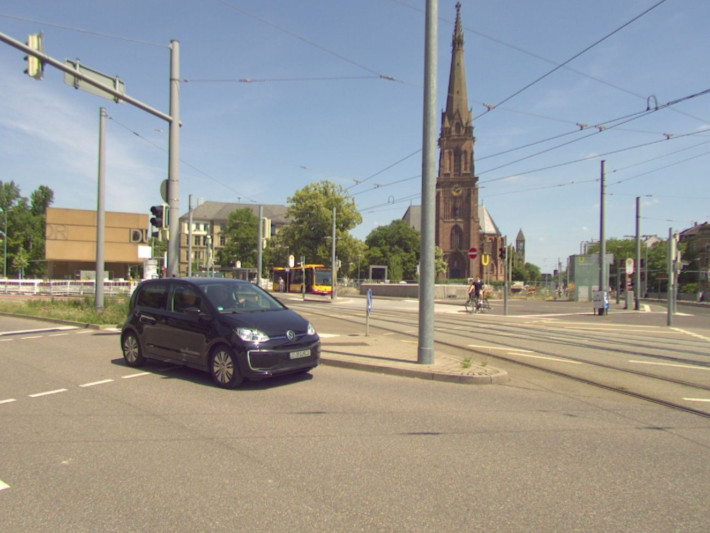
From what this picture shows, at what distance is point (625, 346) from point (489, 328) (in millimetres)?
4858

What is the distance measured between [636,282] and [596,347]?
27.4 metres

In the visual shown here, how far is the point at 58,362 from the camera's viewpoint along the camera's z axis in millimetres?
8815

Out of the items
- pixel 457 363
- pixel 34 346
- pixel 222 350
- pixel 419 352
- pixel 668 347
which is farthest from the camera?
pixel 668 347

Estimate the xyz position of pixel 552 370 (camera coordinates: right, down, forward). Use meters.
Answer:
(3.21, 1.65, 9.02)

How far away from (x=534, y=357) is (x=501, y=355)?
23.6 inches

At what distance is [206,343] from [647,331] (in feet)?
50.4

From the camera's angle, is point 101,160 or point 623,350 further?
point 101,160

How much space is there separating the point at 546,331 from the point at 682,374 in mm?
8182

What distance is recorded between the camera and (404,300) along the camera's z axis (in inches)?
1986

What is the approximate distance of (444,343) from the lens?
499 inches

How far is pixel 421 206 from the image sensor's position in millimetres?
8549

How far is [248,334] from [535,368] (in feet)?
15.5

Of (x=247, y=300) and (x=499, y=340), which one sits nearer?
(x=247, y=300)

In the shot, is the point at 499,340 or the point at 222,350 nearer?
the point at 222,350

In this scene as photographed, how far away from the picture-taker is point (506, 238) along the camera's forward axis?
996 inches

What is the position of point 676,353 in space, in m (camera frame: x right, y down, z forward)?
(6.68, 1.76, 11.73)

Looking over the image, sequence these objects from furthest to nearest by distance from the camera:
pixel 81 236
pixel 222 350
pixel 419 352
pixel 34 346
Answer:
pixel 81 236, pixel 34 346, pixel 419 352, pixel 222 350

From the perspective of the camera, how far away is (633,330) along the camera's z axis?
58.4ft

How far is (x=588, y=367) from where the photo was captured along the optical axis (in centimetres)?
921

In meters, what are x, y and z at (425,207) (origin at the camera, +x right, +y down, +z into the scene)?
(1.08, -0.89, 8.50)

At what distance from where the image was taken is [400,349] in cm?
1017

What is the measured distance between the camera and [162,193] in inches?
520
